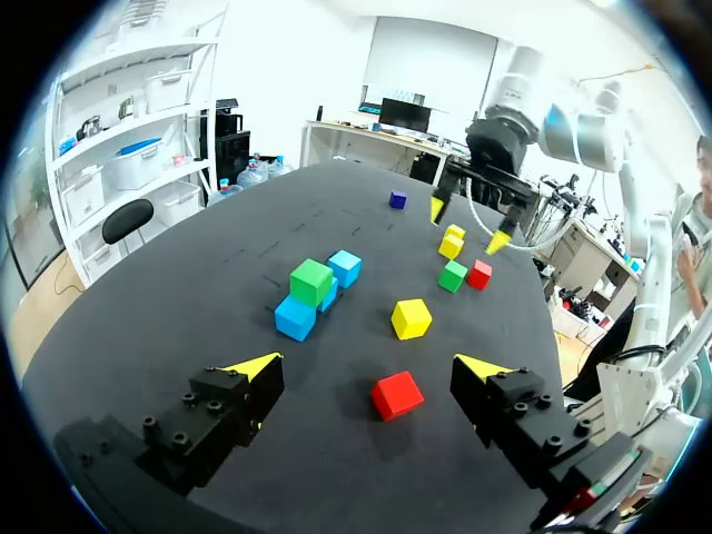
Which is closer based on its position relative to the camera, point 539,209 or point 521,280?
point 521,280

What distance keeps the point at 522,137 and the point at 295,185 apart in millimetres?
486

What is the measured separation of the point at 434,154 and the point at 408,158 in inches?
33.70

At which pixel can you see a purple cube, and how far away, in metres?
(397, 199), 0.500 metres

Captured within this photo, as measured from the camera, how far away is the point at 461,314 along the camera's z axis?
0.289 metres

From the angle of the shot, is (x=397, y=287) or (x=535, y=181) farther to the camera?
(x=535, y=181)

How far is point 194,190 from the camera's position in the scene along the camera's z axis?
118.0 centimetres

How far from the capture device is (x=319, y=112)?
2348mm

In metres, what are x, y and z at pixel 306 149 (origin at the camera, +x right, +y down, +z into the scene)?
(-0.763, -1.556, 2.618)

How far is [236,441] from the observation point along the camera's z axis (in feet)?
0.180

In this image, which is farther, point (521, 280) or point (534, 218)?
point (534, 218)

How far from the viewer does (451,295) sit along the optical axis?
1.036 feet

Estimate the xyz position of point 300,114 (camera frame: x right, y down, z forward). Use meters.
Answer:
(-0.776, -1.870, 2.233)

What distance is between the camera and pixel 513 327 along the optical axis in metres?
0.284

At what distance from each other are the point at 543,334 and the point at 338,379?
31.5 cm

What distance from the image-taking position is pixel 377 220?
448 millimetres

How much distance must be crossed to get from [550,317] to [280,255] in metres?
0.458

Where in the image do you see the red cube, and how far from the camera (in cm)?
(397, 394), 16.6 cm

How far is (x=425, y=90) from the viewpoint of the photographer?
7.834ft
